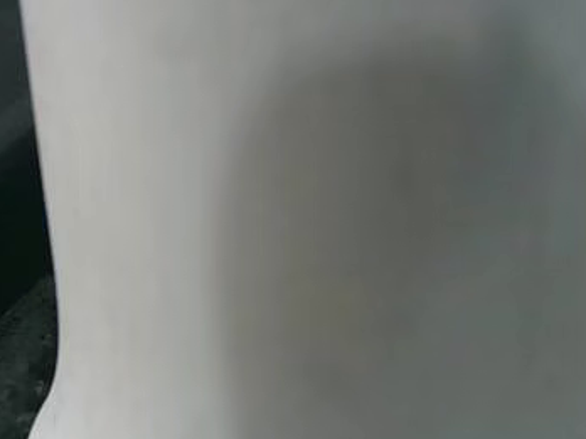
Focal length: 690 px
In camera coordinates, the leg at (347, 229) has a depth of 5 centimetres.
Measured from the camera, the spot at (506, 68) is 5 centimetres away.
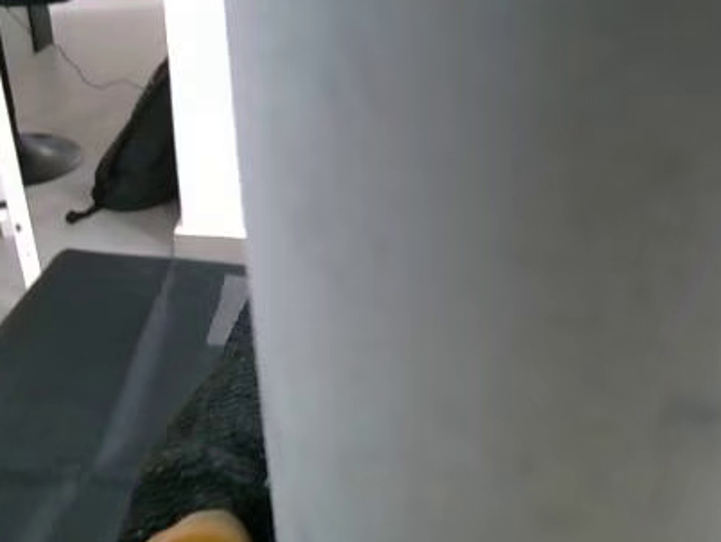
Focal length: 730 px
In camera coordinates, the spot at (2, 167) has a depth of 122 centimetres.
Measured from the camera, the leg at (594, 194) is 5 centimetres away.
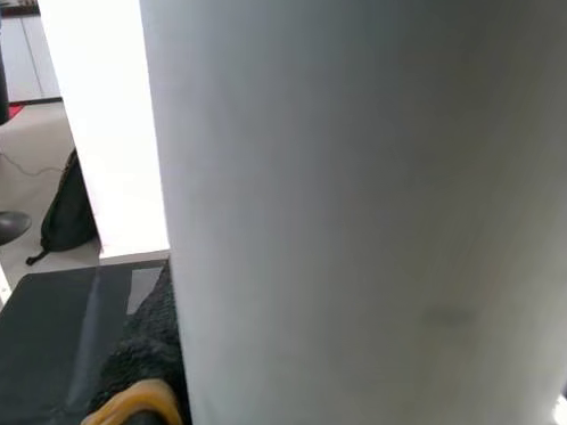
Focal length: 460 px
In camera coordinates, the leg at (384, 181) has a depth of 5 centimetres.
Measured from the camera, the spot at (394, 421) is 6 centimetres away.
